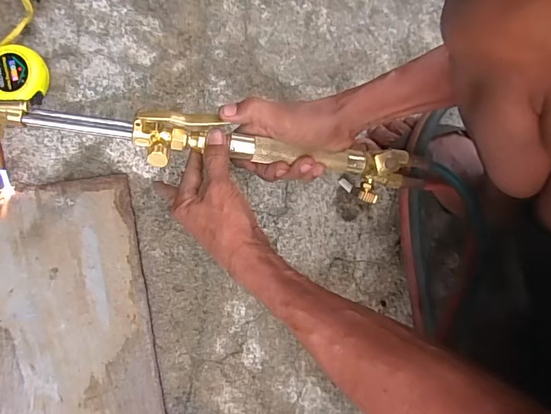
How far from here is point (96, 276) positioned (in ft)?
1.62

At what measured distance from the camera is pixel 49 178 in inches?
19.87

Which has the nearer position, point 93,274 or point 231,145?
point 231,145

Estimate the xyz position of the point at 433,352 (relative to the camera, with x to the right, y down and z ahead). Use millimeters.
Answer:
(110, 104, 324)

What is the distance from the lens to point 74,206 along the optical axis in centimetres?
49.1

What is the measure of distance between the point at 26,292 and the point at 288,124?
364 mm

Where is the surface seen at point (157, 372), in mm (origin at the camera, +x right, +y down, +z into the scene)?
(-149, 206, 509)

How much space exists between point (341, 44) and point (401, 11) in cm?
9.4

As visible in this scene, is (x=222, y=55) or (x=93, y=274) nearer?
(x=93, y=274)

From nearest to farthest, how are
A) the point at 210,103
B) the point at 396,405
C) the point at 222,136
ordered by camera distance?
the point at 396,405
the point at 222,136
the point at 210,103

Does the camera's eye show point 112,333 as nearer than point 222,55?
Yes

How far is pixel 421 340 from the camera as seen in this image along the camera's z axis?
334mm

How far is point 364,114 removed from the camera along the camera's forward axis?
41.7 centimetres

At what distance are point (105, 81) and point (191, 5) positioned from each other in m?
0.16

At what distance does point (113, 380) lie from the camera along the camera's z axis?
0.49 metres

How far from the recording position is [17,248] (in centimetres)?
46.4

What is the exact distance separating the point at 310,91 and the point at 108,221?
31.6 cm

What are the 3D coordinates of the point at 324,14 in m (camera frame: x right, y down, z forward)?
(0.064, -0.264, 0.576)

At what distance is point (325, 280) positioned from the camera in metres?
0.56

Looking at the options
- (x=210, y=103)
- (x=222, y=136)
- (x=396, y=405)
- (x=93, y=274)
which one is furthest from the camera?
(x=210, y=103)

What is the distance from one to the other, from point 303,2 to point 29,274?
0.50 meters

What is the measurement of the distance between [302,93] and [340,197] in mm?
147

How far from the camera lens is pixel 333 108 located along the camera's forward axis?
41.5 cm
